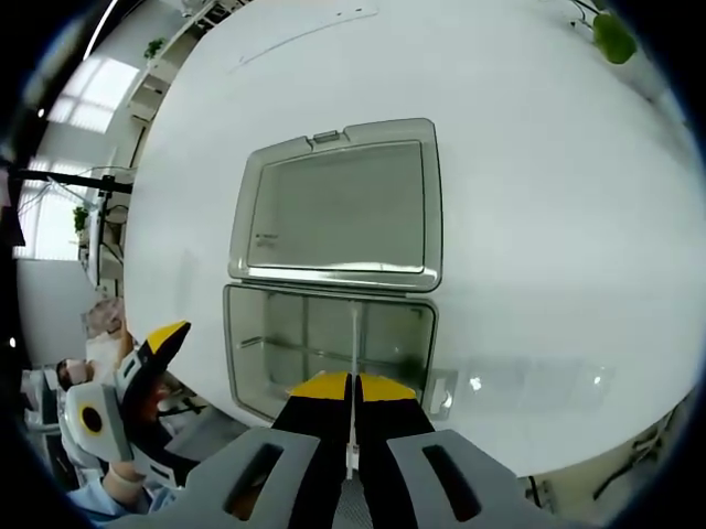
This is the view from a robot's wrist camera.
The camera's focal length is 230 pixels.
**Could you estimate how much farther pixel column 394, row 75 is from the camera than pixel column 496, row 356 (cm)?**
2.7

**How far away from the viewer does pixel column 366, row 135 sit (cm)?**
14.8

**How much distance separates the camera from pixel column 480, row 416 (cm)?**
14.0

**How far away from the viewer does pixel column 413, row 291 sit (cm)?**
12.3

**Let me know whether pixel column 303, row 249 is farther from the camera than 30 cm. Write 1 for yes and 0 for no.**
0

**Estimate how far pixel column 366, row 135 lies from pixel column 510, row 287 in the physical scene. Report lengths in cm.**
14.9

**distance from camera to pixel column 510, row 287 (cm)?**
13.8

